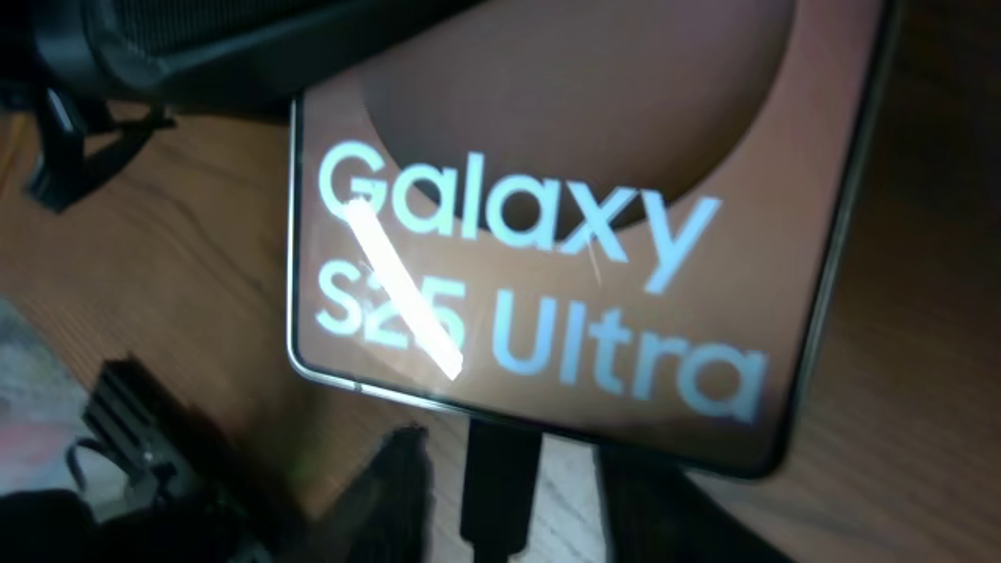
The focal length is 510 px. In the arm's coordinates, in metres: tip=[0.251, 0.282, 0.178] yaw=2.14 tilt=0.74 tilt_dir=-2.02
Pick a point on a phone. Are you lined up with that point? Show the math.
Phone: at (579, 166)
Spot straight below the gripper: (494, 465)
Gap right in the picture ≈ 0.025 m
Gap up in the picture ≈ 0.043 m
Picture right, in the arm's axes = (cos(yaw), sin(yaw)) = (cos(2.14), sin(2.14)) = (-0.539, 0.842)
Picture up, in the arm's axes = (-sin(yaw), cos(yaw)) = (-0.842, -0.539)
Move = gap right × picture right + gap up × picture up = 0.025 × (-0.539, 0.842) + 0.043 × (-0.842, -0.539) = (-0.050, -0.002) m
Target = tip + move = (0.251, 0.282) + (-0.050, -0.002) = (0.201, 0.280) m
Length of the move = √((-0.050)² + (-0.002)²) = 0.050 m
Lined up (within 0.02 m)? 0.050 ≥ 0.02, so no
